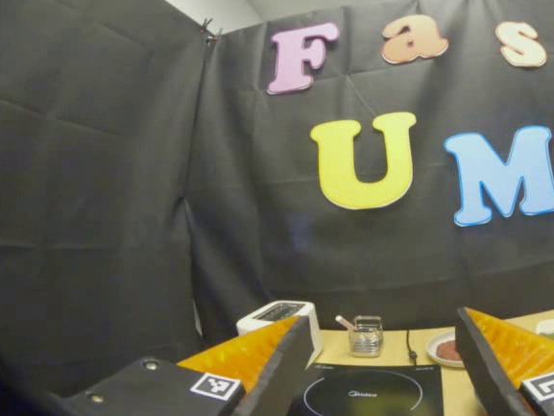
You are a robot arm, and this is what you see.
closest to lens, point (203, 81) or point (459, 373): Point (459, 373).
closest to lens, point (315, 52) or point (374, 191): Point (374, 191).
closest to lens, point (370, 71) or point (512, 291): Point (512, 291).
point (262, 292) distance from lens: 43.3 inches.
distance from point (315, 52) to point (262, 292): 41.6 inches.
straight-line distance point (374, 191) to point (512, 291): 23.3 inches.
